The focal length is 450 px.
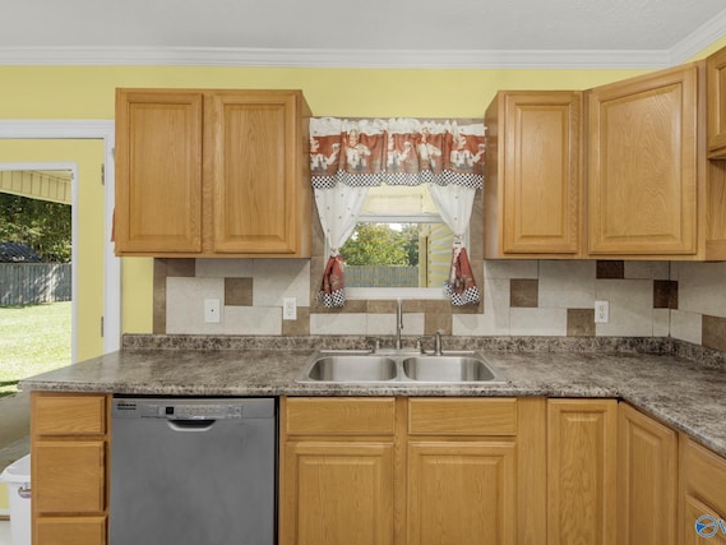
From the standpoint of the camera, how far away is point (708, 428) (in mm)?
1304

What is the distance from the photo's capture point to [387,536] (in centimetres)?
172

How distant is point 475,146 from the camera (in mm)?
2336

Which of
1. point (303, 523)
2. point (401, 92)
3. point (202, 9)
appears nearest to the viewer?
point (303, 523)

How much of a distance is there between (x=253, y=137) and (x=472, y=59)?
4.11 ft

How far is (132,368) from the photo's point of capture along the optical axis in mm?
2006

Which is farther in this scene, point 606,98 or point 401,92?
point 401,92

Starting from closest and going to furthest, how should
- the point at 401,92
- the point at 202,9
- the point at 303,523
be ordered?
the point at 303,523 → the point at 202,9 → the point at 401,92

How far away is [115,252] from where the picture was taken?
6.91 ft

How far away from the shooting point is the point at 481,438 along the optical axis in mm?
1733

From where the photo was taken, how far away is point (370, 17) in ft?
6.86

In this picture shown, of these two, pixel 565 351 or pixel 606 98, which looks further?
pixel 565 351

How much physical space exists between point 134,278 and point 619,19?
2.75m

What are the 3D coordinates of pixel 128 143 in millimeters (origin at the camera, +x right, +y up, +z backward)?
(-1081, 594, -2092)

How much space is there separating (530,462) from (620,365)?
0.72m

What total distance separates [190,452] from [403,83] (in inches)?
80.6

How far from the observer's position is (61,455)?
176 cm

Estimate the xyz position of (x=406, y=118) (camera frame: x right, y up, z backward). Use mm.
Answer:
(236, 835, -2430)

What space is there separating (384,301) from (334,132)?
3.08 ft

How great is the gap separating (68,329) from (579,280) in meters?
2.79

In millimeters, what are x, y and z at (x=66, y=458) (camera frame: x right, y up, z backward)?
(-1142, -720, -1757)

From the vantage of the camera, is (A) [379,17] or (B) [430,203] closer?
(A) [379,17]

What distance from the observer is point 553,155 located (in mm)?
2082
